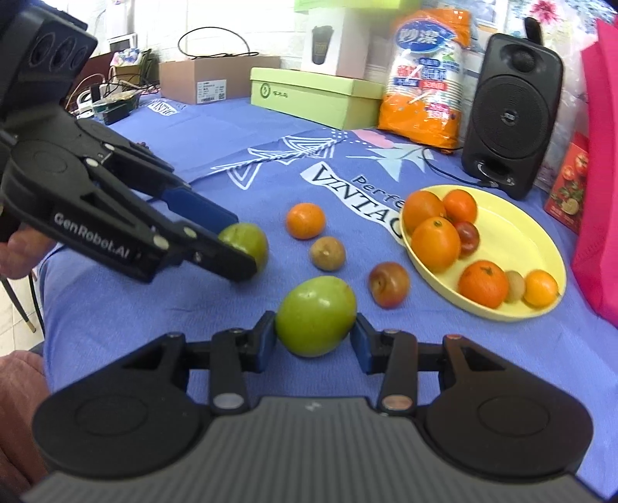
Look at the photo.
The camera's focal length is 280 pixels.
Please report the distance between the lens and point (498, 159).
Options: 0.593 meters | 0.328 meters
0.328 meters
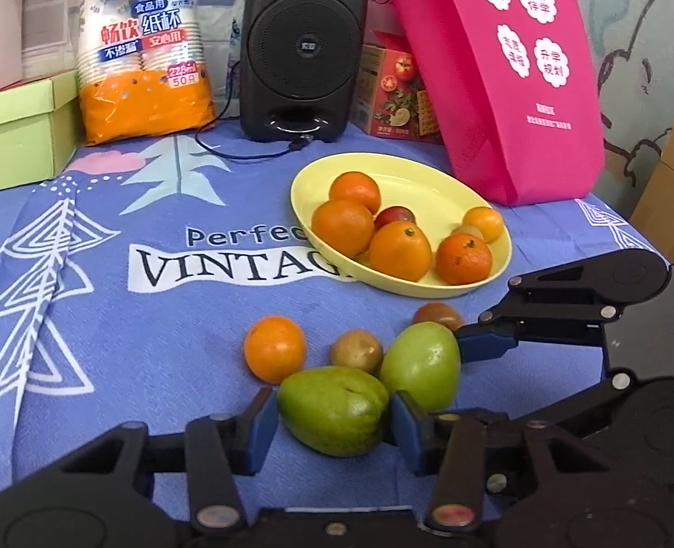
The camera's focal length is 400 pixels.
Please report the distance between the lens and point (620, 196).
Options: 0.679 meters | 0.999 meters
0.999 meters
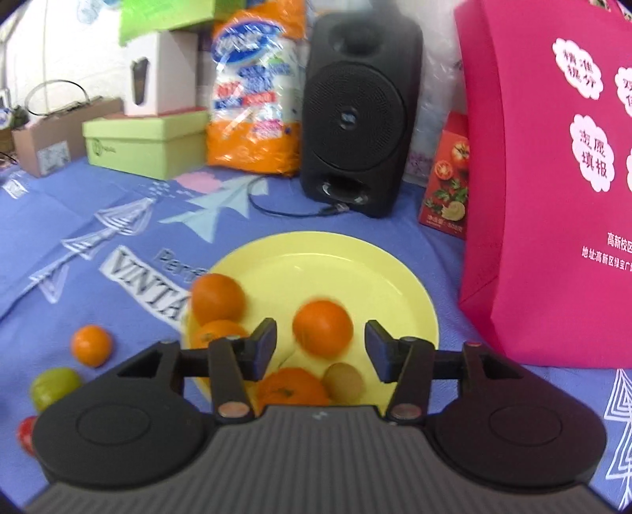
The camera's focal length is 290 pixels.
Please report the distance between the lens and point (334, 341).
Options: 0.115 meters | 0.071 meters | 0.044 meters | 0.186 meters
0.186 meters
